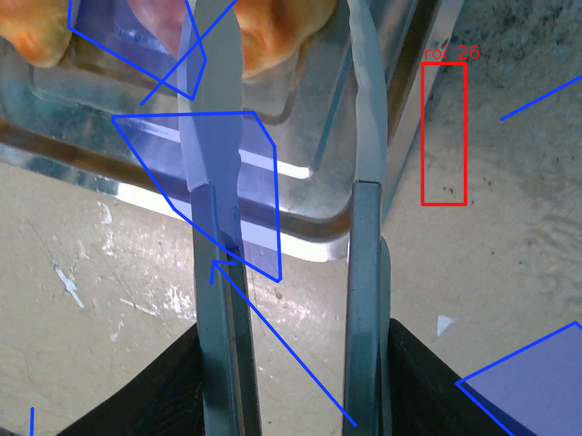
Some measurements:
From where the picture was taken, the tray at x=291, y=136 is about 0.19 m away.
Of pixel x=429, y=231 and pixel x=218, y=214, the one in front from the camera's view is pixel x=218, y=214.
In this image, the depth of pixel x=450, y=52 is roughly 0.17 m.
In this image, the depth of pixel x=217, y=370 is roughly 0.08 m.
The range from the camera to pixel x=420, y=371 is 0.07 m.
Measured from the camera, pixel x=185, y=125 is 0.09 m away.
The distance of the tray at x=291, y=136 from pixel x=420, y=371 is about 0.15 m.
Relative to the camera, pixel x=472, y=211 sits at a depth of 0.19 m.
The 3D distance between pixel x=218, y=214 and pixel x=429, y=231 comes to 0.14 m.
